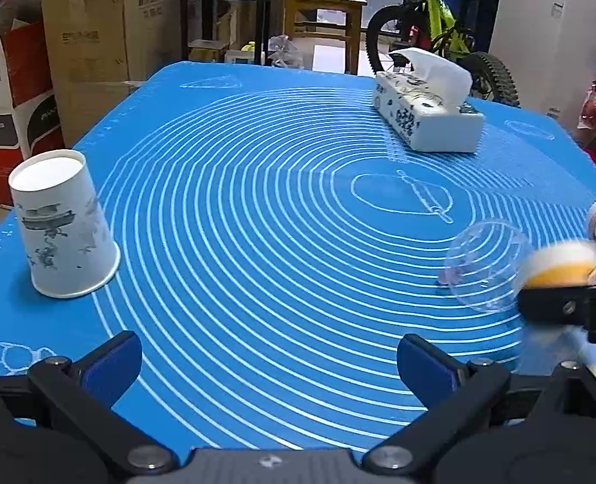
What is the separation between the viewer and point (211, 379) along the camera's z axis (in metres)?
0.216

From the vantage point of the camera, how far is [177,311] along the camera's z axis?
251 mm

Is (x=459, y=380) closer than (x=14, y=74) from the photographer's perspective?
Yes

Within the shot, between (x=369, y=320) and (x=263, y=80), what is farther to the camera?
(x=263, y=80)

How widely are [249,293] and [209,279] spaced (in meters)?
0.030

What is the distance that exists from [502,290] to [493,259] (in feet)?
0.115

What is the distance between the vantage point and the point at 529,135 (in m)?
0.543

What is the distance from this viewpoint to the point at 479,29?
1.776m

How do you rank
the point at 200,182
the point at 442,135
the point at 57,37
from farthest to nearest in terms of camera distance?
1. the point at 57,37
2. the point at 442,135
3. the point at 200,182

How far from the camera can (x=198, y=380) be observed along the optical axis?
0.215 m

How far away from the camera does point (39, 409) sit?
0.263 ft

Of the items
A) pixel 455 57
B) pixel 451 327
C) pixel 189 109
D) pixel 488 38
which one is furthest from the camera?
pixel 488 38

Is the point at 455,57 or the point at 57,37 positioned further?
the point at 455,57

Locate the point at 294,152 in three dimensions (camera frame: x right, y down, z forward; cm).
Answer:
(-0.3, -9.1, 41.7)

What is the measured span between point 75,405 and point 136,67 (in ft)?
2.958

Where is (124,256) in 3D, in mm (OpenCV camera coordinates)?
(-126, 10, 283)

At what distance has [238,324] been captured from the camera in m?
0.248

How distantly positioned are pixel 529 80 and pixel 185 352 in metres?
1.643

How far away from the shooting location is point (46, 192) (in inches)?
8.02

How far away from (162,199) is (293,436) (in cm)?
22.8

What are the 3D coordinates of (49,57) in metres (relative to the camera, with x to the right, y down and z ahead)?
(-0.582, -0.441, 0.781)

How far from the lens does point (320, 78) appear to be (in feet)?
2.001

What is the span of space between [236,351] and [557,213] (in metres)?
0.361
